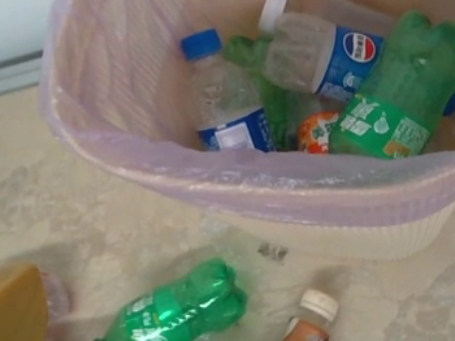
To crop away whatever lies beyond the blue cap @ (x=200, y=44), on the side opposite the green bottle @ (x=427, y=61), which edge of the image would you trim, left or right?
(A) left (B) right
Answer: A
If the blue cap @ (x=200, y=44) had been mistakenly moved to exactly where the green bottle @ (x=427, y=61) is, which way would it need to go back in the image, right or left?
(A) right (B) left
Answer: B
